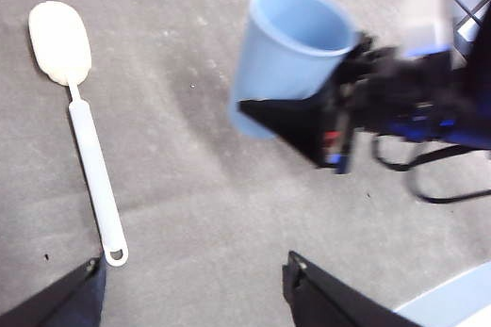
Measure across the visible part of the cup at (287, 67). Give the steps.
Physical size: about 7.8 cm
Edges: (245, 33), (317, 91)
Size in the image = sqrt((317 - 245)^2 + (91 - 33)^2) = 92 px
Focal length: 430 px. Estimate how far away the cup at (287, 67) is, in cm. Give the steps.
Depth = focal length * physical size / size in the image = 430 * 7.8 / 92 = 36.5 cm
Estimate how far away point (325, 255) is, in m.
0.455
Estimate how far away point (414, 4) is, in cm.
32.3
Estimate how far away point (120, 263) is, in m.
0.358
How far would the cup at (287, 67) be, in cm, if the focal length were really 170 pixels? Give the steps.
Depth = focal length * physical size / size in the image = 170 * 7.8 / 92 = 14.4 cm
